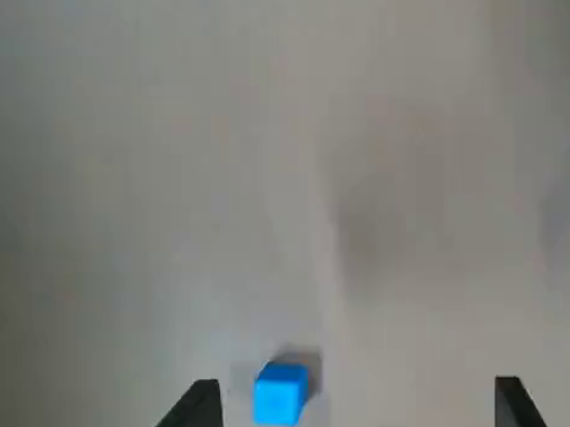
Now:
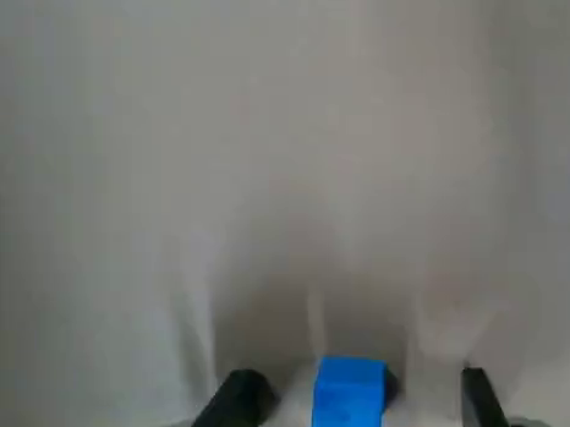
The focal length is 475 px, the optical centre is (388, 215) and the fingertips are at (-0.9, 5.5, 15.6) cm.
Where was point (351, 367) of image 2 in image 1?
[280, 371]
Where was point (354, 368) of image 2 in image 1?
[281, 372]
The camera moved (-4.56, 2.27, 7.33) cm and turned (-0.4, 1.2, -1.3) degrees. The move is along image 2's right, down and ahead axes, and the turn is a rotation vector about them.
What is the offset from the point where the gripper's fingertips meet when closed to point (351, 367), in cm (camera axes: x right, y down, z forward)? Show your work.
Match in image 1: (280, 371)
Lens distortion: small
Without the rotation = (280, 371) rotated by (0.4, -1.2, 1.3) degrees = (266, 366)
Parallax in x = 266 - 351 = -85 px
Pixels from centre = 266 - 388 = -122 px
Depth = (focal length * move right - pixels from centre * move ahead) / parallax = (475 * (-4.56) - (-122) * 7.33) / (-85) = (-2166 - (-894.26)) / (-85) = -1271.74 / (-85) = 15.0 cm
Right of the camera = (x - centre x) * depth / focal length = (351 - 388) * 15.0 / 475 = -1.2 cm
Down from the camera = (y - centre y) * depth / focal length = (367 - 215) * 15.0 / 475 = 4.8 cm
Offset = (right, down, depth) - fingertips = (-1.2, 4.8, 15.0) - (-0.9, 5.5, 15.6) = (-0.3, -0.7, -0.6) cm
Would the fingertips close on that exact spot? yes
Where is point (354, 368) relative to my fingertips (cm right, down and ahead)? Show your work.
Match in image 1: (281, 372)
Lens distortion: small
Without the rotation = (281, 372) rotated by (0.4, -1.2, 1.3) degrees = (267, 367)
Parallax in x = 267 - 354 = -87 px
Pixels from centre = 267 - 388 = -121 px
Depth = (focal length * move right - pixels from centre * move ahead) / parallax = (475 * (-4.56) - (-121) * 7.33) / (-87) = (-2166 - (-886.93)) / (-87) = -1279.07 / (-87) = 14.7 cm
Right of the camera = (x - centre x) * depth / focal length = (354 - 388) * 14.7 / 475 = -1.1 cm
Down from the camera = (y - centre y) * depth / focal length = (368 - 215) * 14.7 / 475 = 4.7 cm
Offset = (right, down, depth) - fingertips = (-1.1, 4.7, 14.7) - (-0.9, 5.5, 15.6) = (-0.2, -0.8, -0.9) cm
Would the fingertips close on that exact spot? yes
